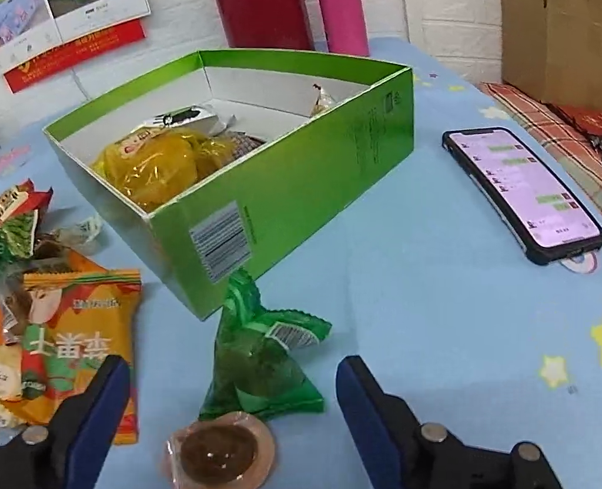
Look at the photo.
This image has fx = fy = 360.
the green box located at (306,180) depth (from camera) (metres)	0.190
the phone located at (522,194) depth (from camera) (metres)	0.209
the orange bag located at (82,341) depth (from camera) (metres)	0.152
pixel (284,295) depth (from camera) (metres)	0.186
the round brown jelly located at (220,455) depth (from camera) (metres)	0.117
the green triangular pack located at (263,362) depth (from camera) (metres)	0.125
